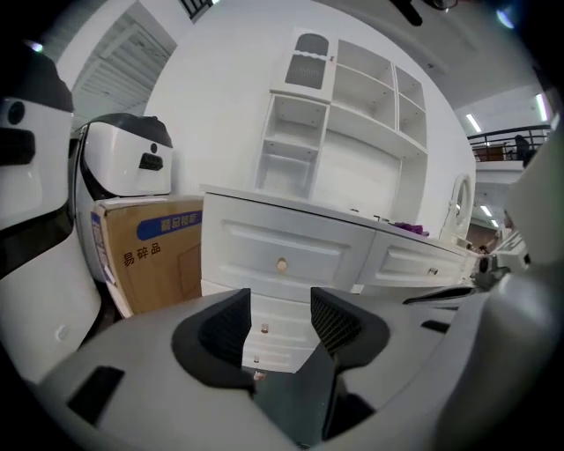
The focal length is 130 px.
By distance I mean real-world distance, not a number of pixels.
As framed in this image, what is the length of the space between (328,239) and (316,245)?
0.088ft

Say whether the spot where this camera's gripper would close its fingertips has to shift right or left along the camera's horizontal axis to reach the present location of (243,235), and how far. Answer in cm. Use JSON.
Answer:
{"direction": "left", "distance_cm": 8.8}

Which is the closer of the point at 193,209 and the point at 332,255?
the point at 332,255

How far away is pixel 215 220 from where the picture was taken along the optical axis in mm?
260

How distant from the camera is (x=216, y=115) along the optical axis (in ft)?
2.27

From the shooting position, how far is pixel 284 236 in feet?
0.87

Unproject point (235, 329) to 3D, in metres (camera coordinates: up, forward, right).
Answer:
(-0.070, 0.074, -0.032)

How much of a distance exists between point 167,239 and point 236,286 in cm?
36.2

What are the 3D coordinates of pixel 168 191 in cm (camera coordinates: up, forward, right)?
(21.1, 67.4, -71.5)

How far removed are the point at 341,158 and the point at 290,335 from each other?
0.94 meters

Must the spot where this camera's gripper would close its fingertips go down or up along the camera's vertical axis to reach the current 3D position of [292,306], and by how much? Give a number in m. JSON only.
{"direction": "down", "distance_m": 0.151}

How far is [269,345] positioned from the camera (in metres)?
0.35

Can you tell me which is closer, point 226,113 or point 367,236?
point 367,236

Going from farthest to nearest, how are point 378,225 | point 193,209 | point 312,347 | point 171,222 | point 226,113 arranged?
point 226,113
point 193,209
point 171,222
point 312,347
point 378,225

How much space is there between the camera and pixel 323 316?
0.07 m

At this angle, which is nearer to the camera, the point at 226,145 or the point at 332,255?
the point at 332,255

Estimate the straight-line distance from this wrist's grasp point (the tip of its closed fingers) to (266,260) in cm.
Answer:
17.4

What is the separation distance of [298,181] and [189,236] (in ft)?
2.21

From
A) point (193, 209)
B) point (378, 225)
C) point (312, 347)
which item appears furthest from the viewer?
point (193, 209)

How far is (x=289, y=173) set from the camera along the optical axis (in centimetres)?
79.7

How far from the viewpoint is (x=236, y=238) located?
26.8 centimetres

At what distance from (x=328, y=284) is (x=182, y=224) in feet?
1.93

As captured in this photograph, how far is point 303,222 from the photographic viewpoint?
256 millimetres

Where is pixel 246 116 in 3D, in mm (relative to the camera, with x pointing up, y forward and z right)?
(694, 696, -232)

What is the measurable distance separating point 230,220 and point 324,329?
242 millimetres

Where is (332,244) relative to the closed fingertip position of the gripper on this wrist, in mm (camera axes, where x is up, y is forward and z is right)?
(13, 156, 97)

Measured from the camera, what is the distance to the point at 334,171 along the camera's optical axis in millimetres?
781
